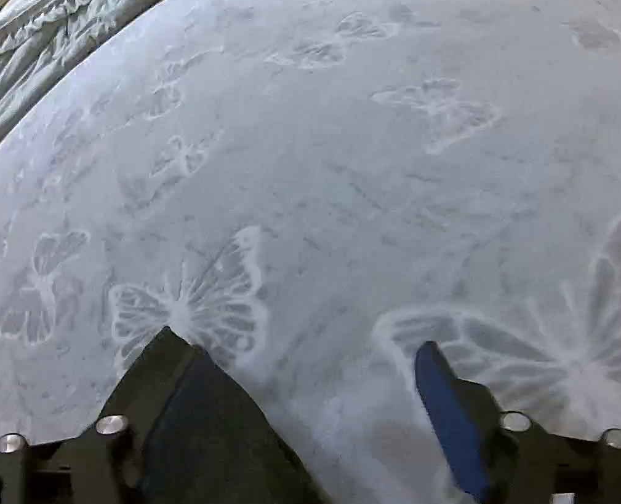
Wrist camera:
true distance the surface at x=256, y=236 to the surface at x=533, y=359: 14.9 cm
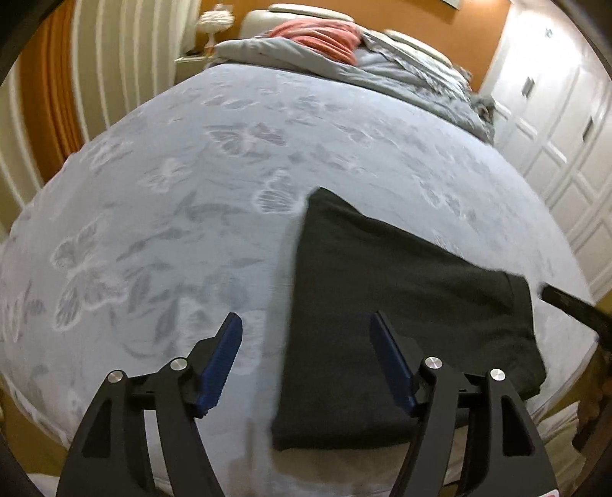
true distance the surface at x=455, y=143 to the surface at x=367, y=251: 79.7 cm
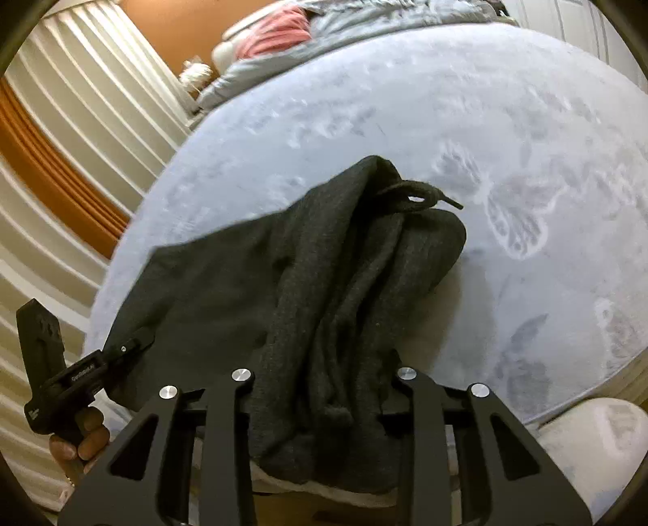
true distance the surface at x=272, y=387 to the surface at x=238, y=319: 11.3 cm
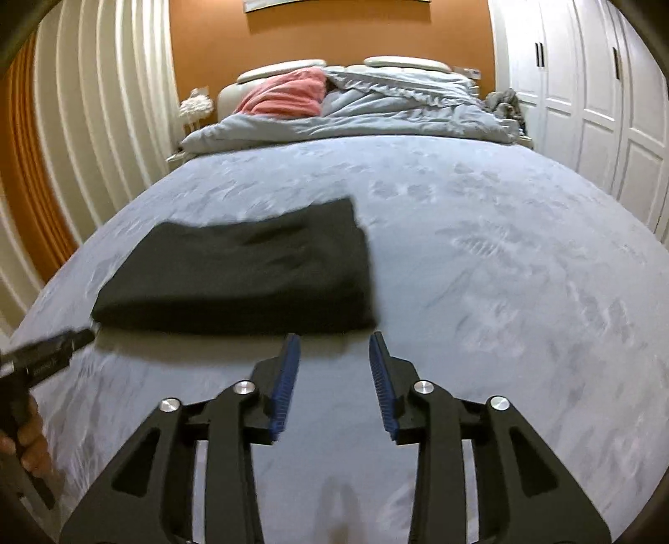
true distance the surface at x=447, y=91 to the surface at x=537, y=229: 121.4 cm
